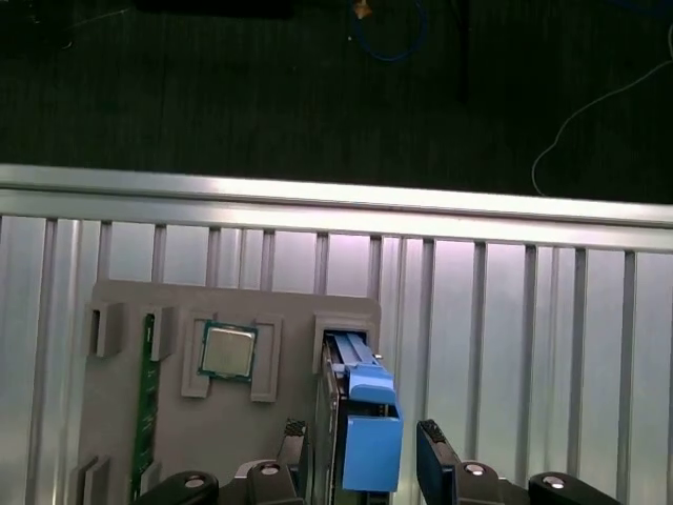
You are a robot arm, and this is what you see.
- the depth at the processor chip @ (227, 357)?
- 28.6 cm
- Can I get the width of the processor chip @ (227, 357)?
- 3.5 cm
